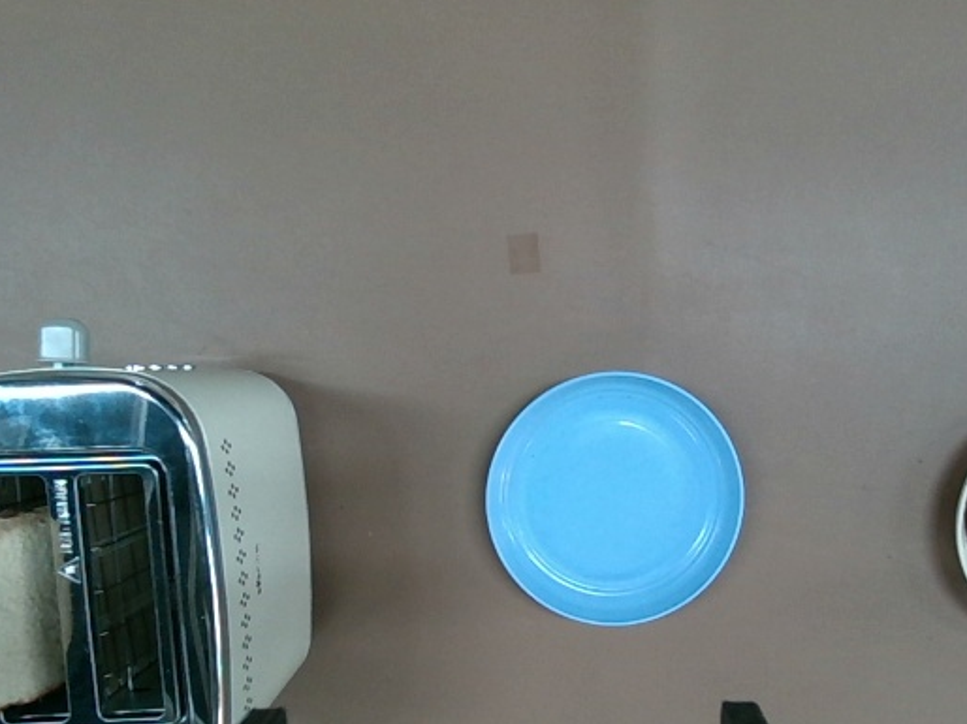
In the camera's view, would moving the gripper a little to the right bring it sideways nearer to the toaster?
Answer: No
If the camera had to face away from the toaster, which way would it rotate, right or left?
Answer: Right
